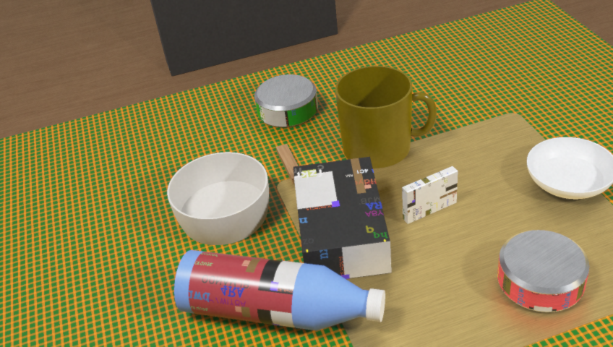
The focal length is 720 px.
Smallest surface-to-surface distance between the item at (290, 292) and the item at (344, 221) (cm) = 0.9 centimeters
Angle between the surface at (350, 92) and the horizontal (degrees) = 89°
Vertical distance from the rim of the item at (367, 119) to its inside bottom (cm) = 8.4 centimeters
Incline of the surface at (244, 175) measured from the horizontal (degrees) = 80°
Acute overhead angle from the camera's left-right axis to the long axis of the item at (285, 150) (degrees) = 72°
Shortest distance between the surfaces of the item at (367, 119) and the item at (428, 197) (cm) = 8.5 centimeters
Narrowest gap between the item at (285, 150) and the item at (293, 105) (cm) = 4.4 centimeters
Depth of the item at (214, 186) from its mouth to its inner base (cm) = 4.1 centimeters
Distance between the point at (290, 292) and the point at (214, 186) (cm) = 24.8 centimeters
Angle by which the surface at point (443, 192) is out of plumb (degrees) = 0°
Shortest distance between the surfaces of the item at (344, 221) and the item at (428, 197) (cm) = 2.7 centimeters
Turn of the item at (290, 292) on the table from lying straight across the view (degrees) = 14°
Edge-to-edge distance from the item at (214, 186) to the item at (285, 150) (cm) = 3.7 centimeters
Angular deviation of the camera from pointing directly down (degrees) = 50°
